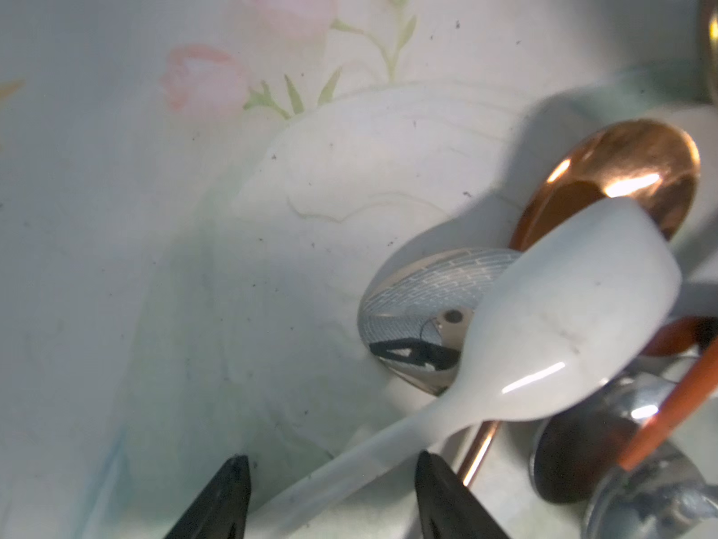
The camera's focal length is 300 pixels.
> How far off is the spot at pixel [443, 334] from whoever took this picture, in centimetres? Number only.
8.9
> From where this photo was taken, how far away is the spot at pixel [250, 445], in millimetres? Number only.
90
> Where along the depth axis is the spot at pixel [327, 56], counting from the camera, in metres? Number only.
0.094
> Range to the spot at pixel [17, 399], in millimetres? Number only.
84
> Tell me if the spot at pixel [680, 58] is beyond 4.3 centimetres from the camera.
Yes.
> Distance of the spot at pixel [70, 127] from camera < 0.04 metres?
No.
